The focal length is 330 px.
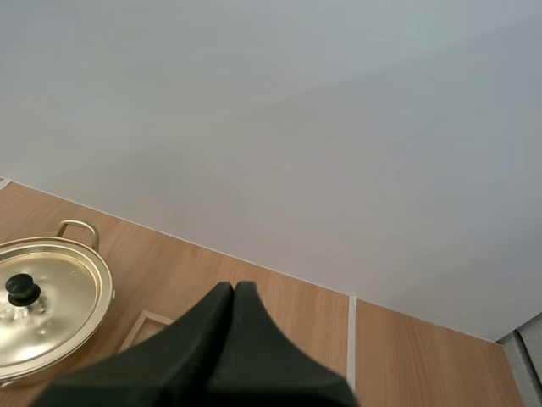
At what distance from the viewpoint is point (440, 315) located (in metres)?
0.540

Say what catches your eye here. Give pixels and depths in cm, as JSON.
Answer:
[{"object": "lid", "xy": [47, 297], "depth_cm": 35.7}]

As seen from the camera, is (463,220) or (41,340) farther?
(463,220)

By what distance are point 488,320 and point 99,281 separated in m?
0.578

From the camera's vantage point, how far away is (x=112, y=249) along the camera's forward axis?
19.92 inches

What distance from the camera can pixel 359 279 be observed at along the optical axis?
524 millimetres

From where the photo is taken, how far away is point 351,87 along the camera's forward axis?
13.27 inches

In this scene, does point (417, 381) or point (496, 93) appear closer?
point (496, 93)

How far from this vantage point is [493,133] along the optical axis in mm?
336

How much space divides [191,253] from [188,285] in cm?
6.0

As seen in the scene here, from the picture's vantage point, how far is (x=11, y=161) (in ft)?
1.709

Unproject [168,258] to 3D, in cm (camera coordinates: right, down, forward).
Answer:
(-16.7, 8.1, 52.0)

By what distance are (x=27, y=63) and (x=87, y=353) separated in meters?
0.361

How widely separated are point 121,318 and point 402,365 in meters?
0.407

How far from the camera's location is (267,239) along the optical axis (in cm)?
51.1

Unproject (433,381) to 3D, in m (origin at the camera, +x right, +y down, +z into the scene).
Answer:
(0.235, 0.256, 0.478)

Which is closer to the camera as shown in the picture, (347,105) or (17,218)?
(347,105)

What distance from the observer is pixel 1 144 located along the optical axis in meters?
0.502
